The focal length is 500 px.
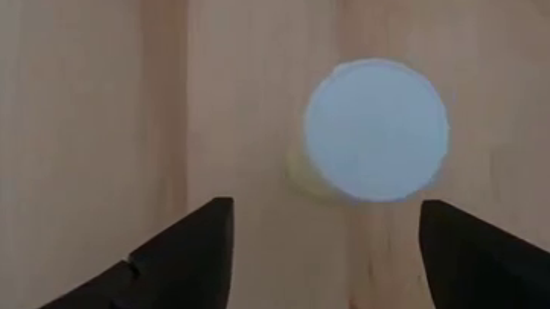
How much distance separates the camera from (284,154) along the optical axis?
0.145 meters

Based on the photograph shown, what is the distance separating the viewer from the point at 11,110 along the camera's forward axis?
14.0 centimetres

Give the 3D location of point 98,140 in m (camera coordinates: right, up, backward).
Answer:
(-0.050, 0.004, -0.141)

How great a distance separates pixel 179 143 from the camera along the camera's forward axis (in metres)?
0.143

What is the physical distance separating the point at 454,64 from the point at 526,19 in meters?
0.030

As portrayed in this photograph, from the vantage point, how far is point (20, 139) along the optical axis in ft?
0.456

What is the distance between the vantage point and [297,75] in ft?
0.486

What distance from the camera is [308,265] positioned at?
0.142 metres

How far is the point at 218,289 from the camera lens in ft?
0.306

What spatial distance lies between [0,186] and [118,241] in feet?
0.116

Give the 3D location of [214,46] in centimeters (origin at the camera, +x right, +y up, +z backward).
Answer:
(-1.8, 3.2, -14.7)

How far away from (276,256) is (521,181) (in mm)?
79

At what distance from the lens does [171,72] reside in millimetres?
145

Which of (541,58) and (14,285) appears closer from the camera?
(14,285)

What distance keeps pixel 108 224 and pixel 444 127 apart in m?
0.095

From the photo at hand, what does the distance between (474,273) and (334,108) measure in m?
0.036

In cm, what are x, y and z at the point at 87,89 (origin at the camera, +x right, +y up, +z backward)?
(-5.4, 1.9, -14.2)

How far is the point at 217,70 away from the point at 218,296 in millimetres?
74

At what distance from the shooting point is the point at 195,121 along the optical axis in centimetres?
14.4
